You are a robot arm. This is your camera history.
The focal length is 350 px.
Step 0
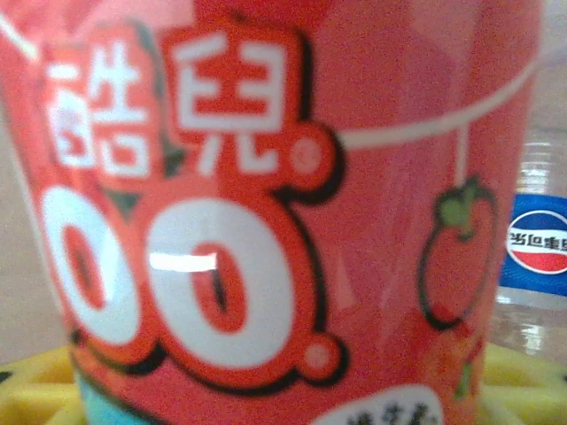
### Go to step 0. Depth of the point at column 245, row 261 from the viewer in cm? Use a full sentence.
The image puts the point at column 245, row 261 at a depth of 4.6 cm.

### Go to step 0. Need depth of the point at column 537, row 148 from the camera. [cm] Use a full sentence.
The image puts the point at column 537, row 148 at a depth of 15.8 cm.

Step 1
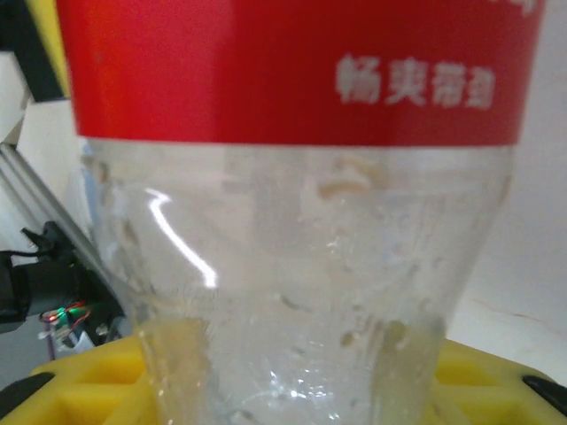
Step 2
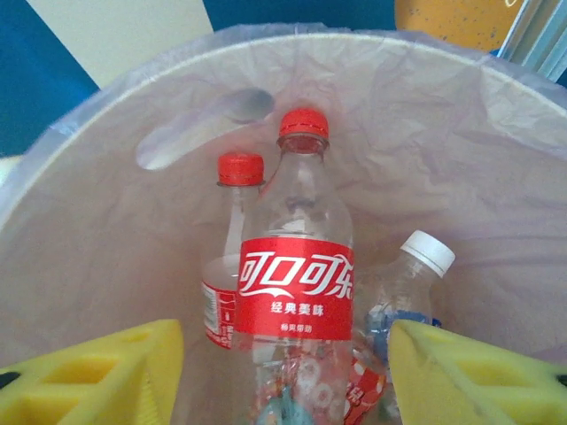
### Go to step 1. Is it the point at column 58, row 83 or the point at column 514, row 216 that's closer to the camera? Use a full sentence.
For the point at column 58, row 83 versus the point at column 514, row 216, closer to the camera is the point at column 58, row 83.

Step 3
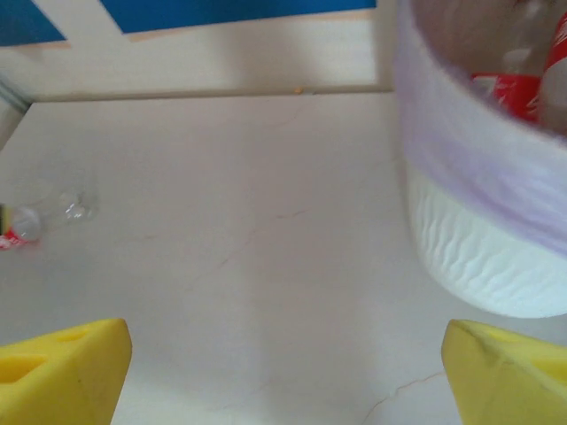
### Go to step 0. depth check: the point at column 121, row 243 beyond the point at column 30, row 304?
No

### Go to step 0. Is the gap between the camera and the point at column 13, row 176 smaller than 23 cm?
No

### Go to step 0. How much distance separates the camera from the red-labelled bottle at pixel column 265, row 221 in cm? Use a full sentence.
The depth at the red-labelled bottle at pixel column 265, row 221 is 4.5 cm.

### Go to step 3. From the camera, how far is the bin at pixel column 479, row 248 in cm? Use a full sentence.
The distance from the camera to the bin at pixel column 479, row 248 is 24.5 cm.

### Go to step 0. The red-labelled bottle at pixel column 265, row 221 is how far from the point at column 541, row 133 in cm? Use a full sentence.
The distance of the point at column 541, row 133 from the red-labelled bottle at pixel column 265, row 221 is about 17.1 cm.

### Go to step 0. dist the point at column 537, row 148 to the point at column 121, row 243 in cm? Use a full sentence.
The segment joining the point at column 537, row 148 and the point at column 121, row 243 has a length of 18.1 cm.

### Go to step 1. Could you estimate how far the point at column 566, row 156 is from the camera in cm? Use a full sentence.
From where the picture was taken, the point at column 566, row 156 is about 18.3 cm away.

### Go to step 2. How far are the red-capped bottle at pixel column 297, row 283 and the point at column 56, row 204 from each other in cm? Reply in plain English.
Straight-line distance, the red-capped bottle at pixel column 297, row 283 to the point at column 56, row 204: 12.4 cm.

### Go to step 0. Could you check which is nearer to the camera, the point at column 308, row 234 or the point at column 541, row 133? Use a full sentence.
The nearer to the camera, of the point at column 308, row 234 and the point at column 541, row 133, is the point at column 308, row 234.

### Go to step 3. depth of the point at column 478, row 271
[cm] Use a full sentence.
From the lens, the point at column 478, row 271 is about 28.2 cm away.

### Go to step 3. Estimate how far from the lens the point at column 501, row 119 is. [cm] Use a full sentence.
The distance between the lens and the point at column 501, row 119 is 14.2 cm.

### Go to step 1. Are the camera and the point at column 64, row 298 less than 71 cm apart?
Yes

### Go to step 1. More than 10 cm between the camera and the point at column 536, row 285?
Yes

